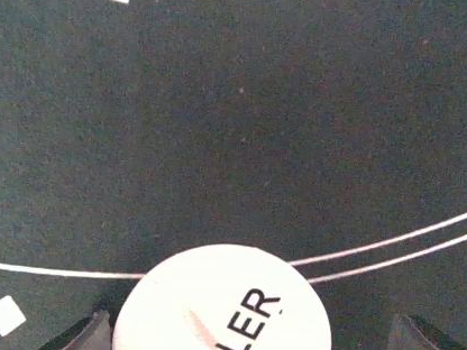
- Does the hand's line of travel pass the white round disc marked DEALER @ (220,342) at a distance of 2 cm or less?
- yep
- Can you tell how far the white round disc marked DEALER @ (220,342) is from the camera?
- approximately 9.6 cm
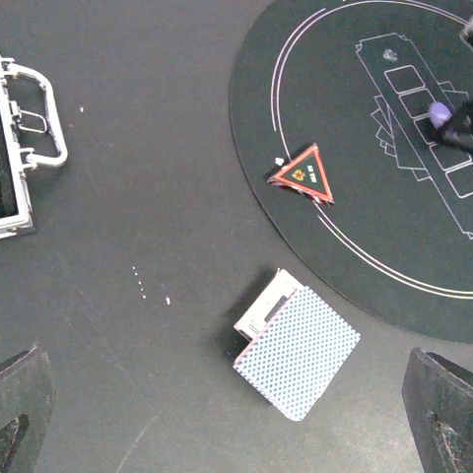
- Can you tell how far the triangle @ (305,175) is from the camera?
- approximately 38.3 cm
